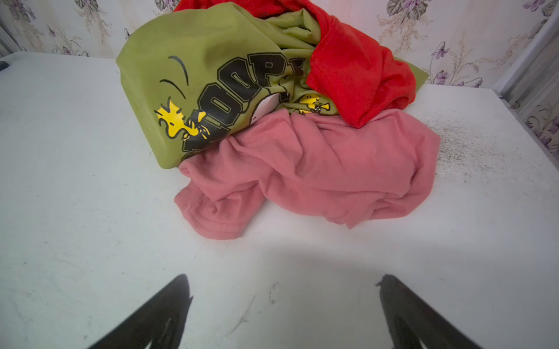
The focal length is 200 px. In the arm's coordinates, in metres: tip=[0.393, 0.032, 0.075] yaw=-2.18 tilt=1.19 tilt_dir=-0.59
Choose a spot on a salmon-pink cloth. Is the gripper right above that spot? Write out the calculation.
Salmon-pink cloth: pixel (336, 171)
Where the gripper would land: (285, 310)
Error right in the image ~ 0.052 m
Error up in the image ~ 0.105 m
Image right, in the arm's axes = (cos(yaw), sin(yaw)) = (cos(-2.18), sin(-2.18)) = (-0.572, -0.820)
Image up, in the arm's axes = (-sin(yaw), cos(yaw)) = (0.820, -0.572)
Move = error right * image right + error up * image up = 0.052 * (-0.572, -0.820) + 0.105 * (0.820, -0.572) = (0.056, -0.103) m
Target = tip + move = (0.393, 0.032) + (0.056, -0.103) = (0.449, -0.071) m
Length of the move = sqrt(0.056**2 + (-0.103)**2) = 0.117 m
Lined up (within 0.02 m)? 0.117 >= 0.02, so no
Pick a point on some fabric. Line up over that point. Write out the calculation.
Fabric: pixel (202, 63)
Where the gripper would land: (285, 310)
Error right in the image ~ -0.064 m
Error up in the image ~ 0.148 m
Image right, in the arm's axes = (cos(yaw), sin(yaw)) = (cos(-2.18), sin(-2.18)) = (-0.572, -0.820)
Image up, in the arm's axes = (-sin(yaw), cos(yaw)) = (0.820, -0.572)
Move = error right * image right + error up * image up = -0.064 * (-0.572, -0.820) + 0.148 * (0.820, -0.572) = (0.158, -0.032) m
Target = tip + move = (0.393, 0.032) + (0.158, -0.032) = (0.551, 0.000) m
Length of the move = sqrt(0.158**2 + (-0.032)**2) = 0.161 m
Already lined up (within 0.02 m)? 0.161 >= 0.02, so no
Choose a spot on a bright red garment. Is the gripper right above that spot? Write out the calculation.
Bright red garment: pixel (356, 74)
Where the gripper would land: (285, 310)
Error right in the image ~ 0.082 m
Error up in the image ~ 0.192 m
Image right, in the arm's axes = (cos(yaw), sin(yaw)) = (cos(-2.18), sin(-2.18)) = (-0.572, -0.820)
Image up, in the arm's axes = (-sin(yaw), cos(yaw)) = (0.820, -0.572)
Move = error right * image right + error up * image up = 0.082 * (-0.572, -0.820) + 0.192 * (0.820, -0.572) = (0.111, -0.177) m
Target = tip + move = (0.393, 0.032) + (0.111, -0.177) = (0.504, -0.145) m
Length of the move = sqrt(0.111**2 + (-0.177)**2) = 0.209 m
Lined up (within 0.02 m)? 0.209 >= 0.02, so no
